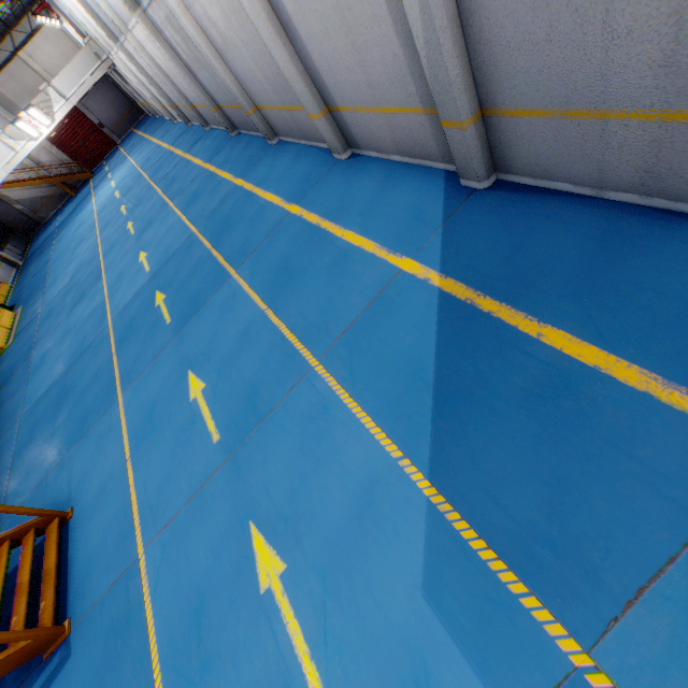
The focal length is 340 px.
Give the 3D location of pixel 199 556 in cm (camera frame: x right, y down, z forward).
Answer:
(-194, 285, 462)

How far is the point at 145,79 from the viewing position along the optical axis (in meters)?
17.3

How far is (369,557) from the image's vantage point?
3508 millimetres

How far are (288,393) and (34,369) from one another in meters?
12.6

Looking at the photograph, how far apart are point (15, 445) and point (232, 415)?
8889 mm

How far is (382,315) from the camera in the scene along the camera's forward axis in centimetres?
499

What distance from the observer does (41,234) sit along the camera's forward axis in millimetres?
30109

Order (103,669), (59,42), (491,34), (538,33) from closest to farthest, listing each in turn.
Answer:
(538,33)
(491,34)
(103,669)
(59,42)

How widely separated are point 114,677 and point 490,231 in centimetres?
763

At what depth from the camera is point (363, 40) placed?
4848 mm

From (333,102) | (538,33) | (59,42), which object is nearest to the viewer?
(538,33)

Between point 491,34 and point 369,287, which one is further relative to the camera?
point 369,287

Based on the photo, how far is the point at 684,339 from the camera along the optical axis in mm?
3023

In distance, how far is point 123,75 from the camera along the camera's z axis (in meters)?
24.8

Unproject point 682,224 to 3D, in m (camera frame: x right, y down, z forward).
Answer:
(3.42, -1.21, 3.48)

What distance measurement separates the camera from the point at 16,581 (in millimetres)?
6578

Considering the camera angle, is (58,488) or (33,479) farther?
(33,479)

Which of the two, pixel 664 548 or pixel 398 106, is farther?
pixel 398 106

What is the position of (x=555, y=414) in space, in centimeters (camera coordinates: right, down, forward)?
(200, 67, 326)

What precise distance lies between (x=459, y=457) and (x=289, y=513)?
218 cm

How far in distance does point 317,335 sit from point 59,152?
39.7m

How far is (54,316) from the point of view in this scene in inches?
572

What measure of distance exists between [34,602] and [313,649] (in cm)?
590
